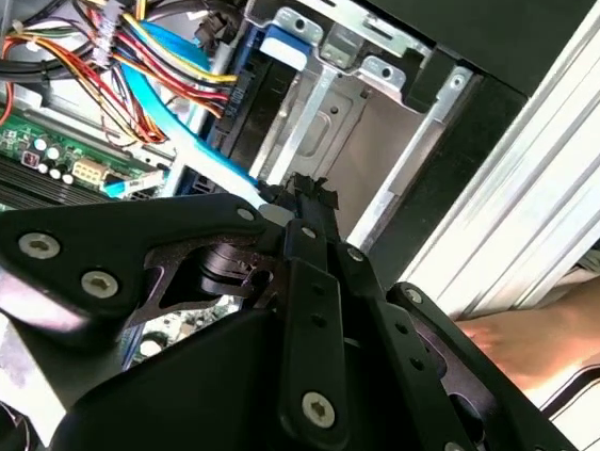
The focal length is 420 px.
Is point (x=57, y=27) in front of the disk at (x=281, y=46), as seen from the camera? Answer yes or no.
no
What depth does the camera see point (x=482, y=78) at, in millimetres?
roughly 153 millimetres
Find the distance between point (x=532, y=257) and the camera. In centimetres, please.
roughly 40.7 centimetres
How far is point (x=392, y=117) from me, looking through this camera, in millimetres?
roughly 243 millimetres
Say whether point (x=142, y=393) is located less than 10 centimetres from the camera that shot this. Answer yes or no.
yes
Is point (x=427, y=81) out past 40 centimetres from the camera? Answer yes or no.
no
